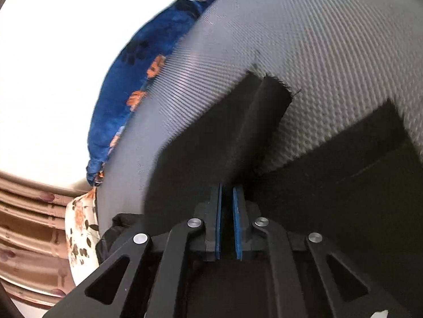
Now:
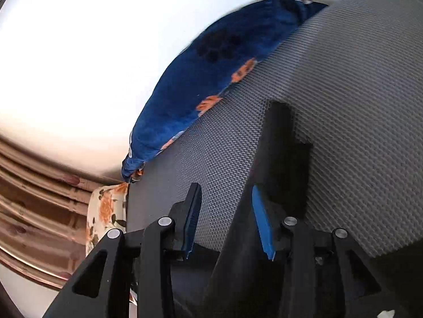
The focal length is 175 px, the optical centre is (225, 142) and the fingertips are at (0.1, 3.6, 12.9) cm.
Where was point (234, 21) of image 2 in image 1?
[144, 29]
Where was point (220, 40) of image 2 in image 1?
[136, 46]
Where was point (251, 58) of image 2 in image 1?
[158, 54]
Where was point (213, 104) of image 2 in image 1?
[139, 98]
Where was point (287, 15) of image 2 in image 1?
[182, 15]
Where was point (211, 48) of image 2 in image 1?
[129, 54]
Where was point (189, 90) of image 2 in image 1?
[119, 90]
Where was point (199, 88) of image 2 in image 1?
[126, 86]
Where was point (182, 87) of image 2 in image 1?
[114, 89]
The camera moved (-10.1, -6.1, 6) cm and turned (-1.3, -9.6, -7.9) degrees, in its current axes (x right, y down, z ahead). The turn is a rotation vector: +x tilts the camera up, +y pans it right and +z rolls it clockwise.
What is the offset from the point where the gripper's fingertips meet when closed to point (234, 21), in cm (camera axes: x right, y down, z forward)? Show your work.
Same point in image 1: (144, 29)
Lens distortion: too large to triangulate
Depth by eye ≈ 23.9 cm
Right of the camera ≈ 1.6 cm
Down from the camera ≈ -19.8 cm
Offset = (right, down, depth) - fingertips = (1.6, -19.8, 23.9) - (0.1, 3.6, 12.9) = (1.5, -23.4, 11.0) cm
Would the fingertips close on that exact spot? no
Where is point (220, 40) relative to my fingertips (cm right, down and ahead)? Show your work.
Same point in image 1: (136, 46)
Lens distortion: too large to triangulate
Depth by eye ≈ 25.4 cm
Right of the camera ≈ -0.7 cm
Down from the camera ≈ -16.7 cm
Offset = (right, down, depth) - fingertips = (-0.7, -16.7, 25.4) - (0.1, 3.6, 12.9) = (-0.8, -20.3, 12.5) cm
Would the fingertips close on that exact spot? no
